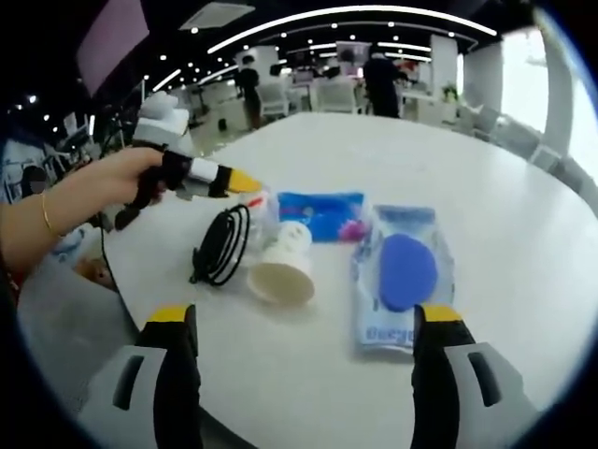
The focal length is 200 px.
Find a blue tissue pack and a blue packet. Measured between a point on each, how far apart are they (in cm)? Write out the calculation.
Blue tissue pack: pixel (404, 243), depth ≈ 23.6 cm
Blue packet: pixel (331, 215), depth ≈ 29.0 cm
Offset in the image plane ≈ 9.9 cm
Depth offset = 29.0 − 23.6 = 5.4 cm
Straight-line distance = √(offset in the image plane² + depth offset²) = √(9.9² + 5.4²) = 11.3 cm
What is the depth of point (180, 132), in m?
0.182
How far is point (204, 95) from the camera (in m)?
3.676
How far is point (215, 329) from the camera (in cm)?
18.6
